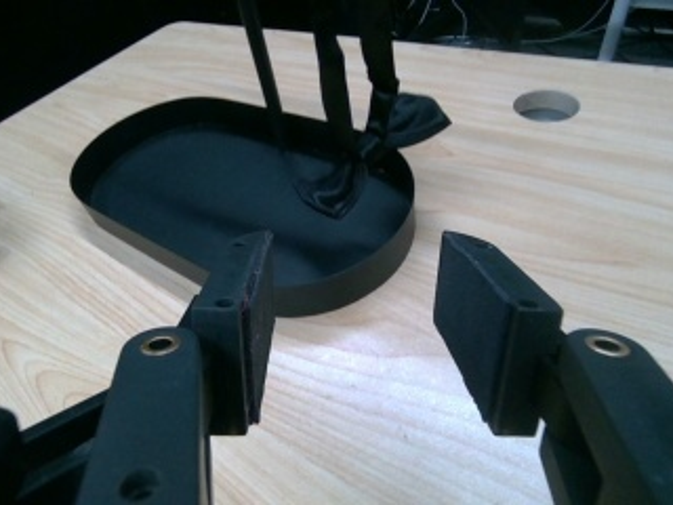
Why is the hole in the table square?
The hole in the table is round, not square.

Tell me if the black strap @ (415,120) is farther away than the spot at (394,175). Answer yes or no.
no

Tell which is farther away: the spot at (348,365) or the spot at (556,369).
the spot at (348,365)

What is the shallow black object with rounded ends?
A tray or box lid

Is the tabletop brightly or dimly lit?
Brightly

